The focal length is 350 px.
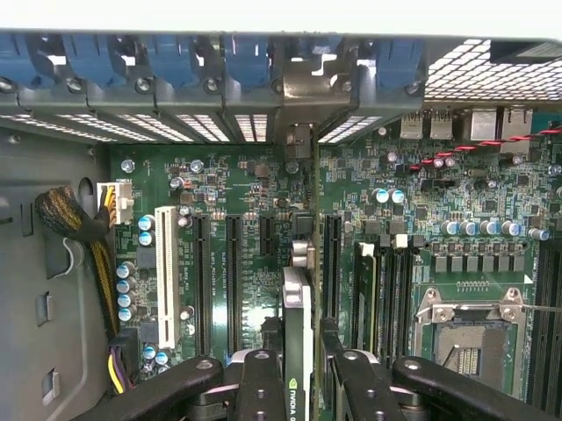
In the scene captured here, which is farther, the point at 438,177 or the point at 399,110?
the point at 438,177

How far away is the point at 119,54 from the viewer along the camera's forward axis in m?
0.094

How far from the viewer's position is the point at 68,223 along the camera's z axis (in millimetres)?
147

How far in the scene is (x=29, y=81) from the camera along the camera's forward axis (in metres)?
0.095

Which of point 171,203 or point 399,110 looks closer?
point 399,110

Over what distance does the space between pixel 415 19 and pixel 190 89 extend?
0.214ft

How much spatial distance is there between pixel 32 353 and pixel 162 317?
6.8cm

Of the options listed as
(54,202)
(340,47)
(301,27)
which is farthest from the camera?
(54,202)

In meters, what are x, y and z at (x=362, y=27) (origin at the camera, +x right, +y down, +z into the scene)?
(0.015, -0.035, 0.064)

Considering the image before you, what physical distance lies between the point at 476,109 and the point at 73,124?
0.646ft

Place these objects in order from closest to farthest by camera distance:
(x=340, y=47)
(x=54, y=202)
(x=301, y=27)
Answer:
(x=301, y=27) → (x=340, y=47) → (x=54, y=202)

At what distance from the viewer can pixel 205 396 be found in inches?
3.68

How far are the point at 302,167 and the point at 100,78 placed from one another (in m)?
0.138

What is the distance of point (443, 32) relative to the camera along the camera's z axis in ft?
0.213

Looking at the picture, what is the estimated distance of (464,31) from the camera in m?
0.065

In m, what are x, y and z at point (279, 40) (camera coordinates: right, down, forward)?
(0.000, -0.051, 0.101)

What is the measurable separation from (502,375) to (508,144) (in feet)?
0.518

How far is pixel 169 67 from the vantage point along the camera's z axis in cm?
9.2

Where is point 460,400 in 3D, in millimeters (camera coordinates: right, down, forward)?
(45, 47, 86)

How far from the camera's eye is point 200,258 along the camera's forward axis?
21.6cm

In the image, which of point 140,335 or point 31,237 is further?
point 140,335

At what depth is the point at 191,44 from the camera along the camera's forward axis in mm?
92

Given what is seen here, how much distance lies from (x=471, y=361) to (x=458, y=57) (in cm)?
20.2
